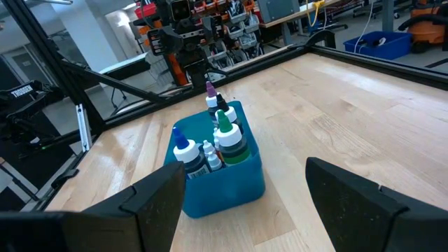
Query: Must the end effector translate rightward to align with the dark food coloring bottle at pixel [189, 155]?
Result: Nope.
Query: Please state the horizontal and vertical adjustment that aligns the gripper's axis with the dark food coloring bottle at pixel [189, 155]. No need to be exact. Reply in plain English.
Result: In the gripper frame, pointing the fingers straight at the dark food coloring bottle at pixel [189, 155] calls for a shift of 5 cm left and 7 cm down.
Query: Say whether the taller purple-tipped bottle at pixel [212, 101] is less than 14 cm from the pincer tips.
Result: Nope.
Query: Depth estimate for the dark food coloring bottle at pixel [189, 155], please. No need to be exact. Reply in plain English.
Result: The dark food coloring bottle at pixel [189, 155] sits about 26 cm away.
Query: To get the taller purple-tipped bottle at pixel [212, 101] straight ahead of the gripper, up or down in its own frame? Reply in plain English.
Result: In the end effector's frame, pointing straight at the taller purple-tipped bottle at pixel [212, 101] requires the gripper to move down.
